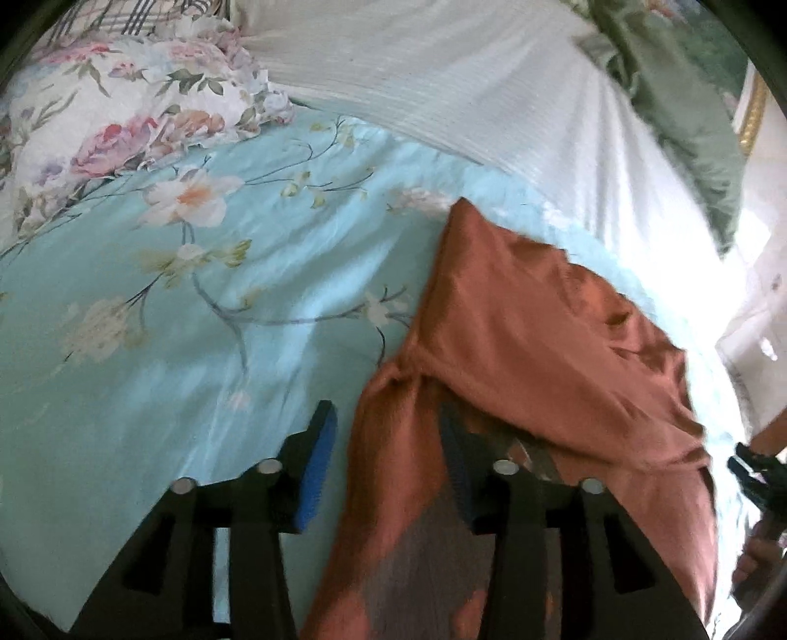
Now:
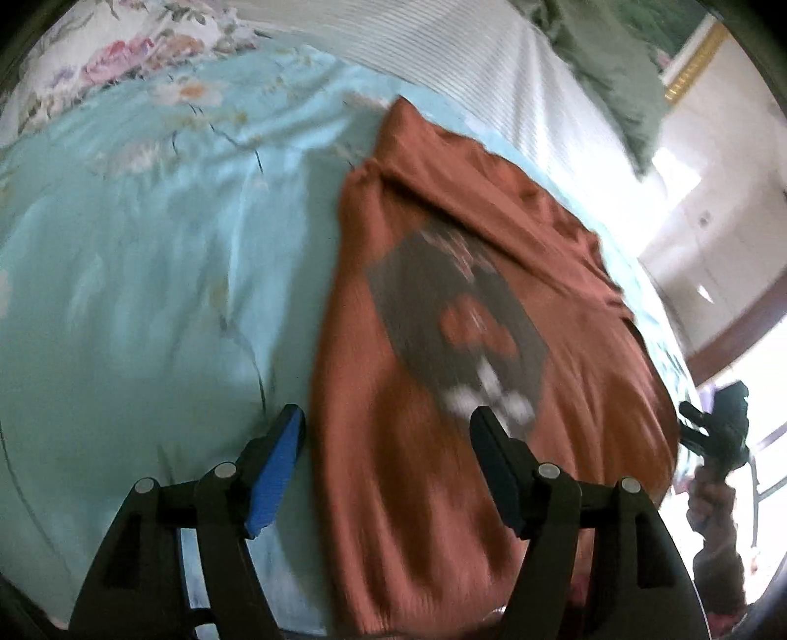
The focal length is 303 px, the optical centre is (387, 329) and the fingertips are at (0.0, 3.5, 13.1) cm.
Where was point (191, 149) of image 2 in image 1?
[160, 324]
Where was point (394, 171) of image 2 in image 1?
[438, 370]
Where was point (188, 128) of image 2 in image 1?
[164, 278]
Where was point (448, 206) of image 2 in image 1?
[514, 414]
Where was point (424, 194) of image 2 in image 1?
[481, 402]
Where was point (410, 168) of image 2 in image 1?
[467, 345]
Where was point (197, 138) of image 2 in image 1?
[171, 301]
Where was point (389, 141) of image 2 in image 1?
[443, 292]
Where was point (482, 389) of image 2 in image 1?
out of view
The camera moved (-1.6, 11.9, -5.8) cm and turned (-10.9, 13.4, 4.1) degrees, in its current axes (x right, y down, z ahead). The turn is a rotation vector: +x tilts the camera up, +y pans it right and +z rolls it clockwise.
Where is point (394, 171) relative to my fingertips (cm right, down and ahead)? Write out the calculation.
Match in image 1: (438, 370)
Lens distortion: too large to triangulate
Depth by eye ≈ 24.0 cm
Right of the camera ≈ 0.6 cm
Down from the camera ≈ -13.9 cm
Offset = (right, down, depth) − fingertips = (0.6, -13.9, 24.0) − (0.0, 3.5, 13.1) = (0.6, -17.4, 10.9) cm
If I closed now, would that point be between the fingertips? no
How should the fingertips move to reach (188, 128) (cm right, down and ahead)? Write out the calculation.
Match in image 1: (164, 278)
Lens distortion: too large to triangulate
Depth by eye ≈ 16.1 cm
Right of the camera ≈ -15.8 cm
Down from the camera ≈ -16.0 cm
Offset = (right, down, depth) − fingertips = (-15.8, -16.0, 16.1) − (0.0, 3.5, 13.1) = (-15.8, -19.5, 3.0) cm
If I closed now, would that point be between the fingertips? no
